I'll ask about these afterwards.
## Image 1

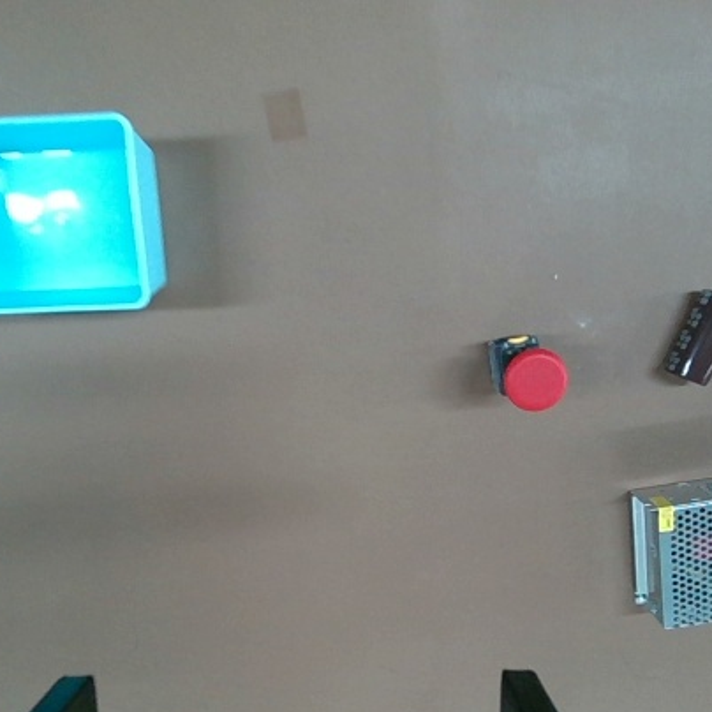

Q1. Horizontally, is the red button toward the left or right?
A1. right

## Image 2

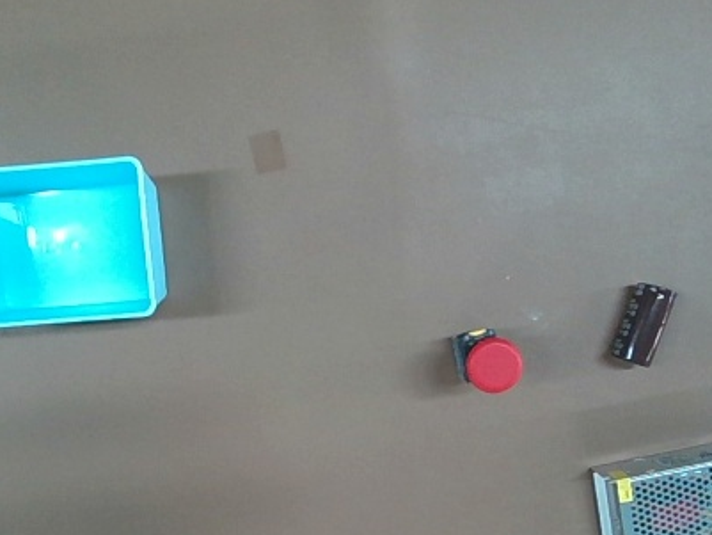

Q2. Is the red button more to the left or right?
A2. right

